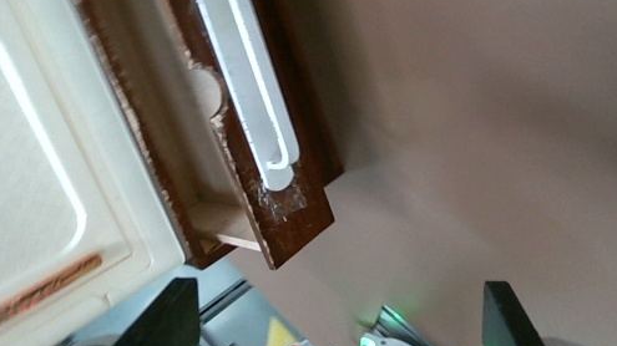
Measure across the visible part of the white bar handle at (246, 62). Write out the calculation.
Actual size ≈ 3.9 cm
Opposite edges: (221, 72), (268, 55)
Size in the image = sqrt((268 - 221)^2 + (72 - 55)^2) = 50 px
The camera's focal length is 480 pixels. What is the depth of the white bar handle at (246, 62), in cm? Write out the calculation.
Depth = focal length * actual size / size in the image = 480 * 3.9 / 50 = 37.4 cm
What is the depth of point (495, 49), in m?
0.419
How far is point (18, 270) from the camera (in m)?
0.381
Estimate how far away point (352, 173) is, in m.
0.625
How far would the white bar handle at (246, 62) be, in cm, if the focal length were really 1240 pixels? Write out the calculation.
Depth = focal length * actual size / size in the image = 1240 * 3.9 / 50 = 96.7 cm
